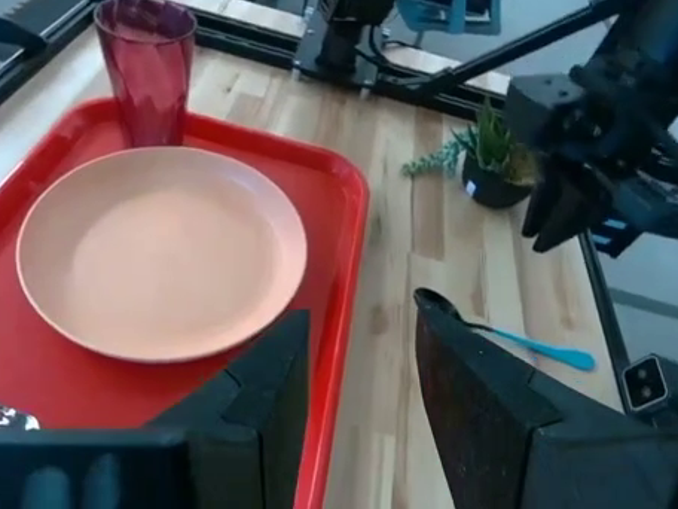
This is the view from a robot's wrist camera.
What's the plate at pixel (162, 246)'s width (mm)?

246 millimeters

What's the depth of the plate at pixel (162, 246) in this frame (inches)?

18.4 inches

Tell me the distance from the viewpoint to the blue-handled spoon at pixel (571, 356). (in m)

0.491 meters

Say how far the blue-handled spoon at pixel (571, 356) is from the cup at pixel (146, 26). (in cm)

54.6 centimeters

